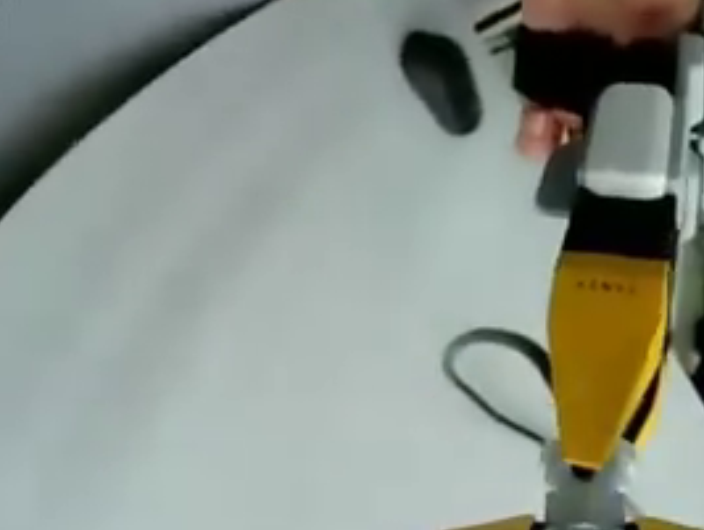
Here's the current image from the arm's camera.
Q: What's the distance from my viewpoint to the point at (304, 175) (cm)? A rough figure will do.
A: 35 centimetres
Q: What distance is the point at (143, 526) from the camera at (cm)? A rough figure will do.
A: 22 centimetres
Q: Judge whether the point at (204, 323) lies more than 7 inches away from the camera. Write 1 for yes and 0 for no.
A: 1
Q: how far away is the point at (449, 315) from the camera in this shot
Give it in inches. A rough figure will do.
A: 16 inches
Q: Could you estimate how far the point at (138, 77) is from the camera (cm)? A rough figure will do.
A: 30 centimetres
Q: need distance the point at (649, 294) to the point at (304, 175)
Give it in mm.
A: 263 millimetres
